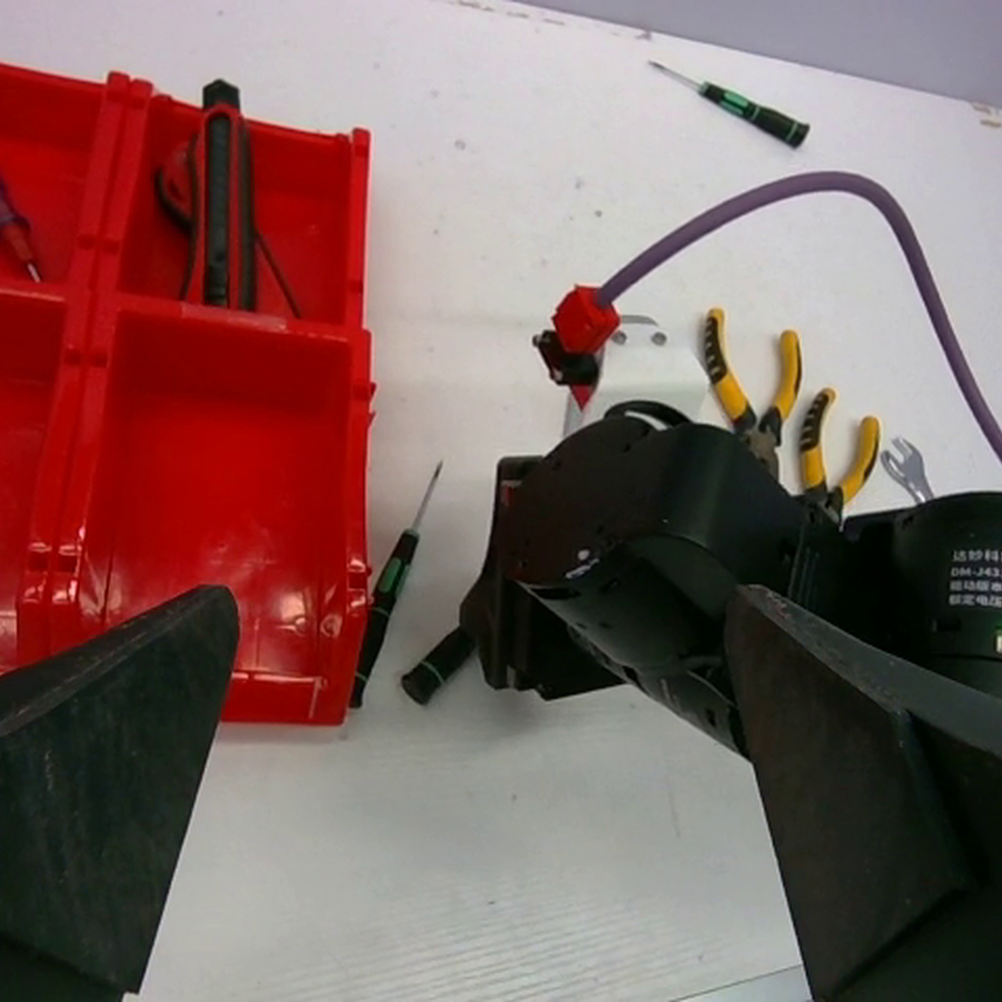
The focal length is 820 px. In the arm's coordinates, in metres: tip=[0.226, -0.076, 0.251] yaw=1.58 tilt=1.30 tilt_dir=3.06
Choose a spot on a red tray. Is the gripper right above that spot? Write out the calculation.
Red tray: at (76, 447)
Going straight down, the gripper lands at: (317, 756)
Offset right in the image ≈ -0.113 m
Offset up in the image ≈ 0.105 m
Image right, in the arm's axes = (cos(yaw), sin(yaw)) = (cos(1.58), sin(1.58)) = (-0.009, 1.000)
Image up, in the arm's axes = (-sin(yaw), cos(yaw)) = (-1.000, -0.009)
Move = offset right × image right + offset up × image up = -0.113 × (-0.009, 1.000) + 0.105 × (-1.000, -0.009) = (-0.104, -0.114) m
Goal = tip + move = (0.226, -0.076) + (-0.104, -0.114) = (0.122, -0.190) m
Length of the move = √((-0.104)² + (-0.114)²) = 0.154 m
Lined up (within 0.02 m)? 0.154 ≥ 0.02, so no
